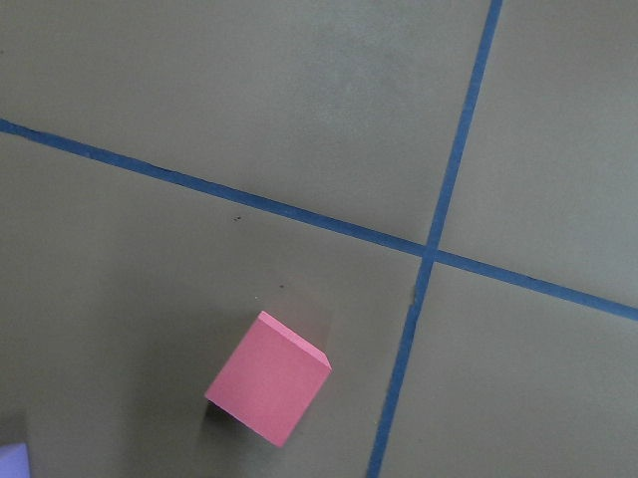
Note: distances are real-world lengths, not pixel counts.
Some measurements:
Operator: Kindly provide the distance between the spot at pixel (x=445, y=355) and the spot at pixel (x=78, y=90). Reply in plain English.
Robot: Around 365 mm.
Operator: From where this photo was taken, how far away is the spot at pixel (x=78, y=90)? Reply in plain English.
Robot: 371 mm from the camera.
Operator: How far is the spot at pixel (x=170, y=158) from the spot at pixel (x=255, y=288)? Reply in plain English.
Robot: Around 125 mm, point to point.
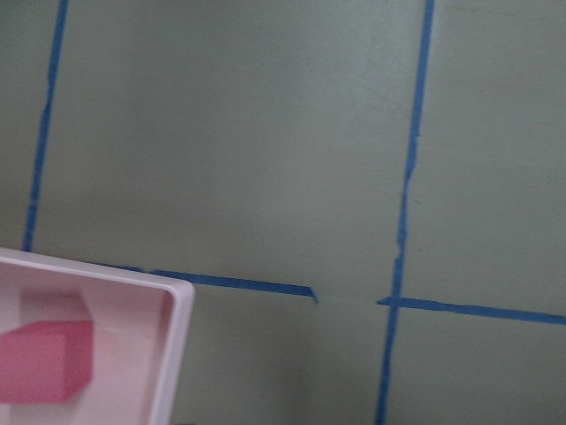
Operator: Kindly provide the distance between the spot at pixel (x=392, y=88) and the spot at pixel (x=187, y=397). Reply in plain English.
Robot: Around 396 mm.
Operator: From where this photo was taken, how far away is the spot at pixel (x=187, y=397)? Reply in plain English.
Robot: 428 mm from the camera.
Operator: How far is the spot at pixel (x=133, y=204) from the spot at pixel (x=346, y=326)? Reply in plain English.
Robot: Around 261 mm, point to point.
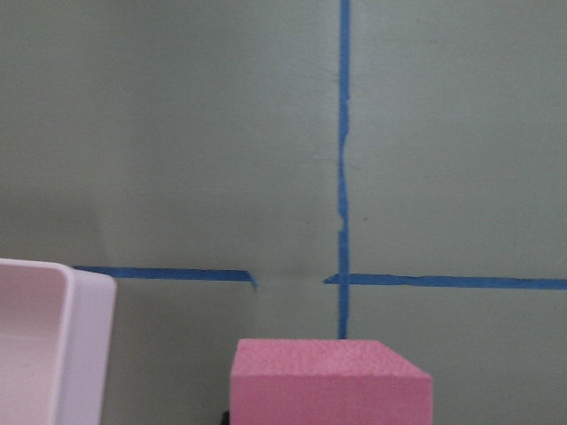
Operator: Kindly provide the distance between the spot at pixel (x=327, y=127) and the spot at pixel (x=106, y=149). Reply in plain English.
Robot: Around 219 mm.
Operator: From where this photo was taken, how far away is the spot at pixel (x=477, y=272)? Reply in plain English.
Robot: 387 mm from the camera.
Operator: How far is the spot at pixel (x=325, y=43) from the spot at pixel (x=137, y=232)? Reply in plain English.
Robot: Around 267 mm, point to point.
